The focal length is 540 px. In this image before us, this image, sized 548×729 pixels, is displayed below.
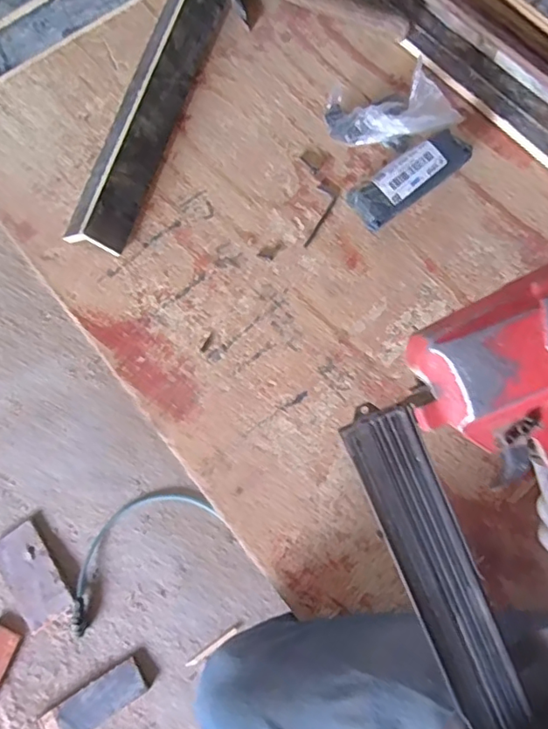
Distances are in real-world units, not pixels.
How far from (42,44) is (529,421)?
73.6cm

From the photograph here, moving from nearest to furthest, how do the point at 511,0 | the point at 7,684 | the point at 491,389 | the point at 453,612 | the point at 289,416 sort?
the point at 491,389
the point at 453,612
the point at 289,416
the point at 511,0
the point at 7,684

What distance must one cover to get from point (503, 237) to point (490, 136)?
130 mm

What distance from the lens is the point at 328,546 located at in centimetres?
53.2

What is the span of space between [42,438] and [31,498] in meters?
0.135

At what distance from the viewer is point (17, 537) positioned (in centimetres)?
119.8

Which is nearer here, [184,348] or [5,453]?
[184,348]

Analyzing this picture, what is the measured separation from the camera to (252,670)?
1.530 feet

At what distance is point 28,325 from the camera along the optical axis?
1.319 metres

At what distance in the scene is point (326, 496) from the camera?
54.4 cm

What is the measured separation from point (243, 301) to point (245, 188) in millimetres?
140

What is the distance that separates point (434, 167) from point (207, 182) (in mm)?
259

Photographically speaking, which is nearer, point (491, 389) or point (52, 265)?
point (491, 389)

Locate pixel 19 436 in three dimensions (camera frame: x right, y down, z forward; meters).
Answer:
(-0.589, 0.165, 1.268)

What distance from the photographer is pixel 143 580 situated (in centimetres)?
116.1

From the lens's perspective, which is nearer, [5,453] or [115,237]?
[115,237]

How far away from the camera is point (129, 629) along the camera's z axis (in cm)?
114.3

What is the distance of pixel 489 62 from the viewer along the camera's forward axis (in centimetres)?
62.0

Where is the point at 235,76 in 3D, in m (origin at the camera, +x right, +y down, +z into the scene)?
(-0.047, -0.358, 0.665)

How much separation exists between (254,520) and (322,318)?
224 mm

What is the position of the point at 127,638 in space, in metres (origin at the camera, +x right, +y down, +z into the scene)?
(-0.305, 0.572, 1.141)

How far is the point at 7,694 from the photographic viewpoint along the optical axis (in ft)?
3.728

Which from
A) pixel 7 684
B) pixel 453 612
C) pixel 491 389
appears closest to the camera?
pixel 491 389
